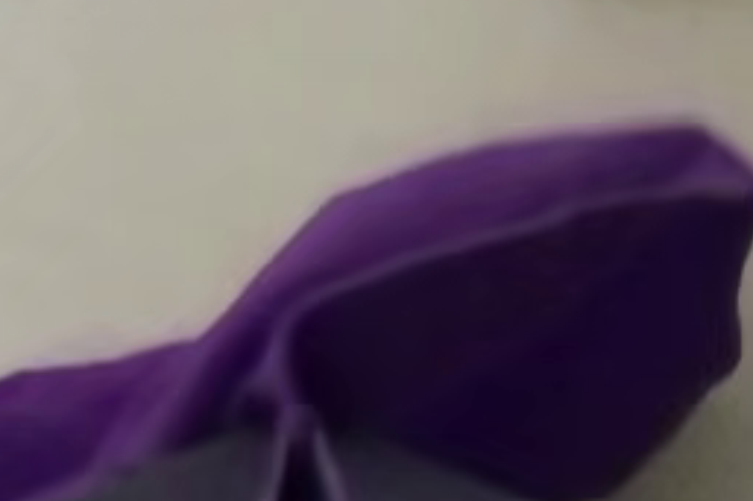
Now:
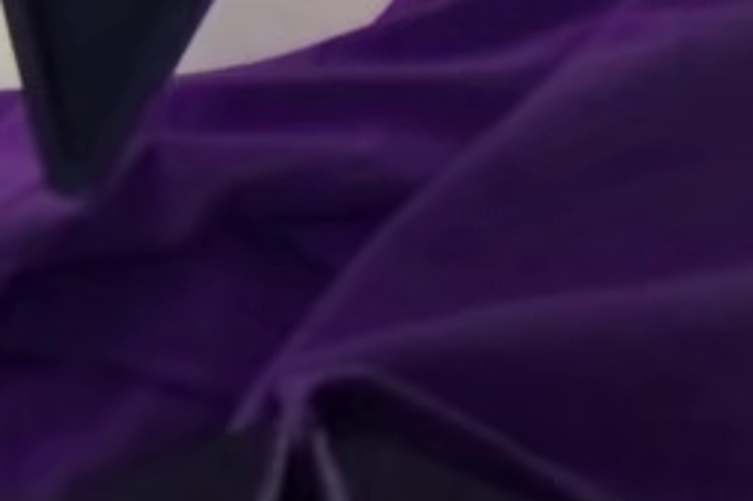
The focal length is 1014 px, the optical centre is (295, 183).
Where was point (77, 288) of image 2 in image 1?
out of view
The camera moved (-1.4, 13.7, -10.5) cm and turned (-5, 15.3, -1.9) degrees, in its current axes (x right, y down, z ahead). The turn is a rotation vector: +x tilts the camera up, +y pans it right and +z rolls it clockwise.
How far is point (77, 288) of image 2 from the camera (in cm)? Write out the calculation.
In image 1: out of view, so can't triangulate
Depth by eye ~ 25.8 cm
